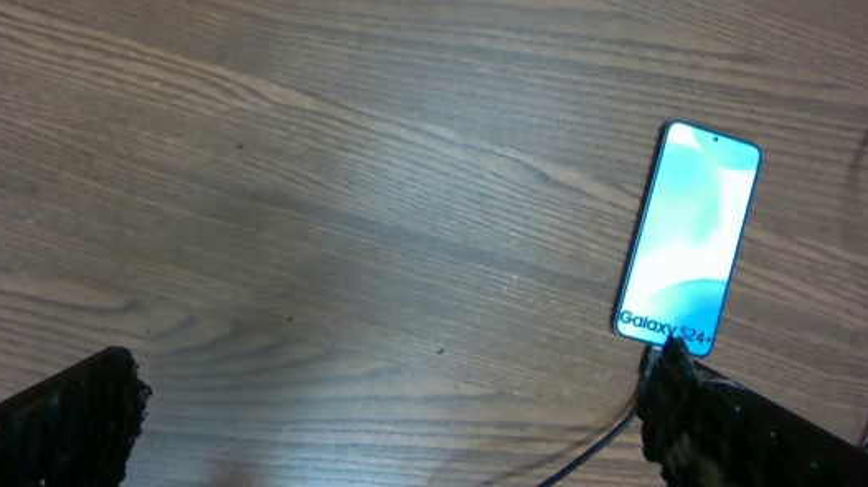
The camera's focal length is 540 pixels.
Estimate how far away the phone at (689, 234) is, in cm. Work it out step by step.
Real size: about 15.6 cm
Edges: (660, 344), (716, 132)
Size in the image = sqrt((716 - 660)^2 + (344 - 132)^2) = 219 px
Depth = focal length * real size / size in the image = 540 * 15.6 / 219 = 38.5 cm
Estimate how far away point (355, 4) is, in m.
0.364
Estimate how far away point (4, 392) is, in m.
0.336
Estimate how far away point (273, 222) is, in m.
0.355
